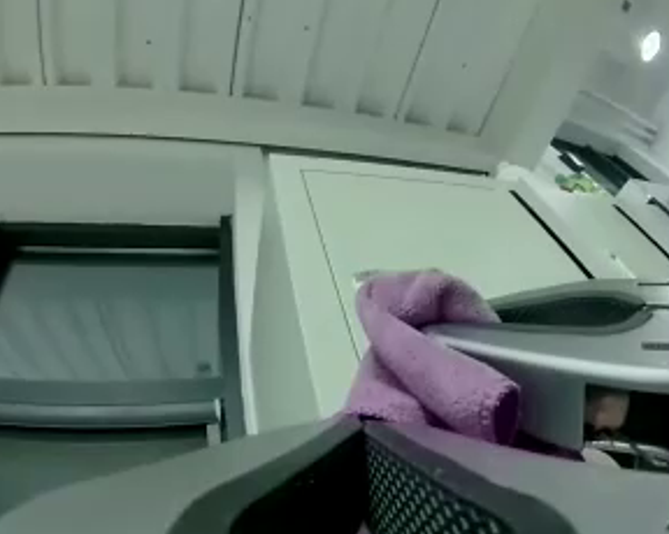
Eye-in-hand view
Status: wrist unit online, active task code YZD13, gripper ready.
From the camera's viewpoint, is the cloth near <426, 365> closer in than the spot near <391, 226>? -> Yes
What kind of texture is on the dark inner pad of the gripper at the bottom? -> a bumpy, mesh-like grid
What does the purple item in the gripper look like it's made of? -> soft, fuzzy fabric
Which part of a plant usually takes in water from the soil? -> the roots
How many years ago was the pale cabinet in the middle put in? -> The photo can't show how old the cabinet is.
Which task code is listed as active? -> YZD13
